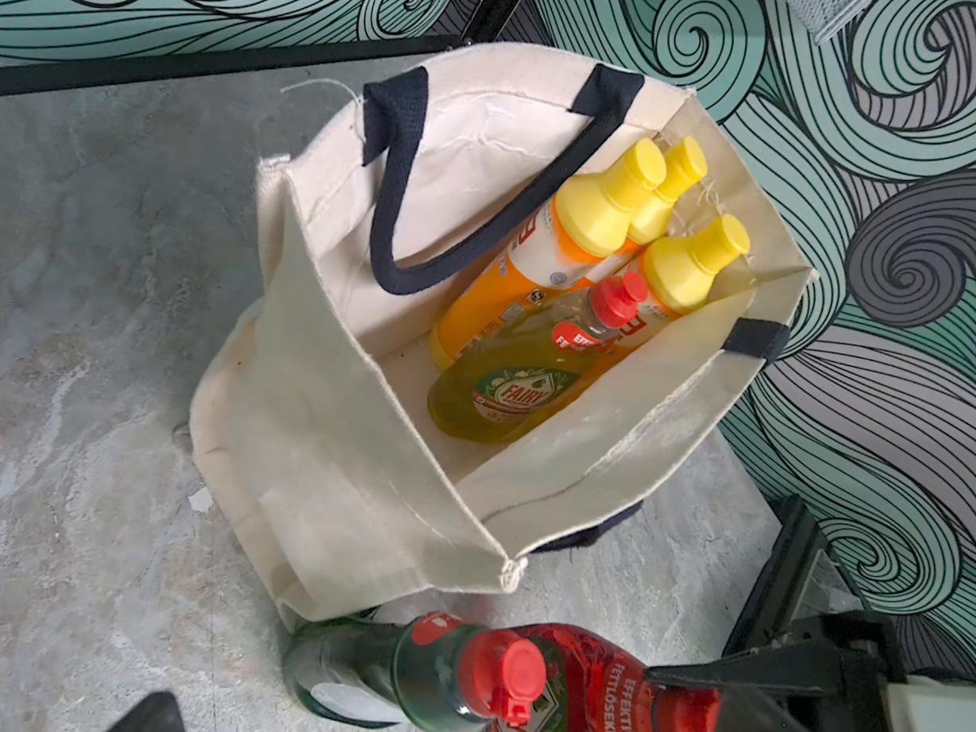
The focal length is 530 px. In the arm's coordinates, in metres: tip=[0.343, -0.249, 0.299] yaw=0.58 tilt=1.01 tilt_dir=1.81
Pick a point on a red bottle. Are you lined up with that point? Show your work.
Red bottle: at (609, 722)
Going straight down, the gripper lands at: (224, 687)
Offset right in the image ≈ 0.165 m
Offset up in the image ≈ -0.015 m
Image right, in the arm's axes = (cos(yaw), sin(yaw)) = (cos(0.58), sin(0.58)) = (0.836, 0.548)
Image up, in the arm's axes = (-sin(yaw), cos(yaw)) = (-0.548, 0.836)
Move = offset right × image right + offset up × image up = 0.165 × (0.836, 0.548) + (-0.015) × (-0.548, 0.836) = (0.146, 0.078) m
Goal = tip + move = (0.343, -0.249) + (0.146, 0.078) = (0.489, -0.171) m
Length of the move = √(0.146² + 0.078²) = 0.166 m
Lined up (within 0.02 m)? 0.166 ≥ 0.02, so no
